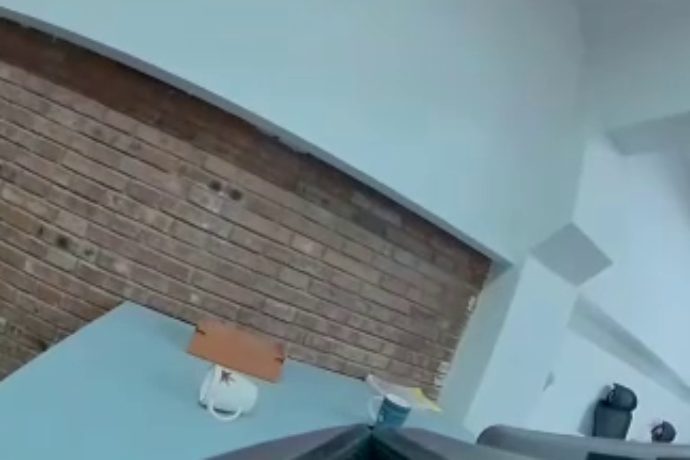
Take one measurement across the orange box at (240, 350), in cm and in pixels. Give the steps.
Physical span ~ 23.6 cm
Endpoints: (194, 335), (283, 365)
Span in pixels = sqrt((283 - 194)**2 + (365 - 335)**2) = 94 px
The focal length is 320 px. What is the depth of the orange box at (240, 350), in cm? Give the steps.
Depth = focal length * physical span / span in pixels = 320 * 23.6 / 94 = 80.3 cm
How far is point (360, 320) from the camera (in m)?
1.16
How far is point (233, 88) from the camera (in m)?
0.81
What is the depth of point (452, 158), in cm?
108.0
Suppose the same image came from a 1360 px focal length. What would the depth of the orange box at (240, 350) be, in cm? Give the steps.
Depth = focal length * physical span / span in pixels = 1360 * 23.6 / 94 = 341.4 cm
